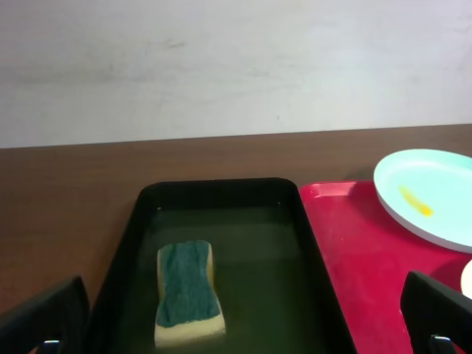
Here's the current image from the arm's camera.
Is a leftward sweep from the image centre the one that risks meeting the red tray at <371, 250>? -> no
Suppose the white plate at <449, 197> and a cup placed at the exact middle of the image trade positions. Which way does the white plate at <449, 197> travel, right or left? -> left
